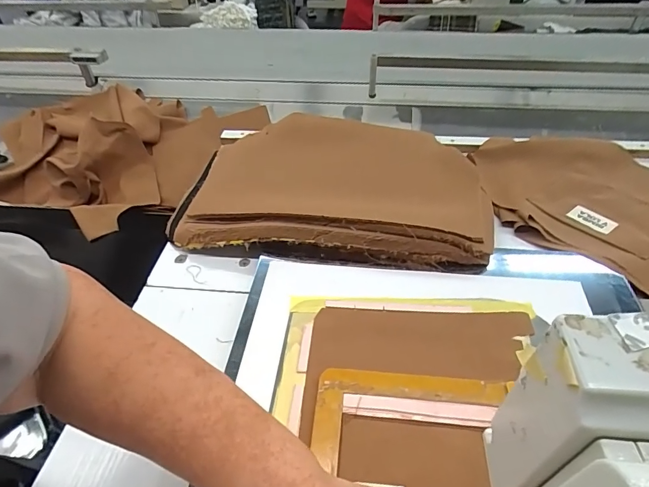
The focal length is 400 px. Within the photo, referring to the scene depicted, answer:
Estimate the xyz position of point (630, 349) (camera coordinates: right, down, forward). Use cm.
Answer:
(11.3, 3.9, 15.0)

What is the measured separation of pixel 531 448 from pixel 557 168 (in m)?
0.60

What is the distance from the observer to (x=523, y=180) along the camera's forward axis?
0.63 meters

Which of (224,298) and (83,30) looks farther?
(83,30)

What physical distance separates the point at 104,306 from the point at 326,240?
28.8cm

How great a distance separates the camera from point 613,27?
113.0cm

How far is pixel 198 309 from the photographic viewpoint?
507 millimetres

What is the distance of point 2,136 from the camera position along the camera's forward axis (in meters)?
0.99

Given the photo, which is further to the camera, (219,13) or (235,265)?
(219,13)

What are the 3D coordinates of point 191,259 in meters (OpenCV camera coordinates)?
(-0.186, 0.022, 0.567)

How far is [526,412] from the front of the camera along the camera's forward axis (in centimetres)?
18.7

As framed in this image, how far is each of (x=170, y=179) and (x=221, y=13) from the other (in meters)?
0.78

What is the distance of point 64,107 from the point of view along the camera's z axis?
3.247 feet

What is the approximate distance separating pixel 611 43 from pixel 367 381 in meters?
1.29

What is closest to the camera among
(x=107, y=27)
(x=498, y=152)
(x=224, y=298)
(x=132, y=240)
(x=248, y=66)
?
(x=224, y=298)

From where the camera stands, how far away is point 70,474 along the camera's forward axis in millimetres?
363

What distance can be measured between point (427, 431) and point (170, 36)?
1.36 metres

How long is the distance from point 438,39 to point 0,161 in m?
1.22

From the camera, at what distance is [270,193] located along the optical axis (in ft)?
1.93

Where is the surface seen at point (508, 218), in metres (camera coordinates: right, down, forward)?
(0.264, -0.036, 0.582)

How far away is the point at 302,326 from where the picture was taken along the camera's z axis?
17.78 inches

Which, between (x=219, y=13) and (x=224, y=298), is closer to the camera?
(x=224, y=298)

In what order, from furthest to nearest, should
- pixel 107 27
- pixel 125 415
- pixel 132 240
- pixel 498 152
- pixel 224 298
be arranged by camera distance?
pixel 107 27
pixel 132 240
pixel 498 152
pixel 224 298
pixel 125 415
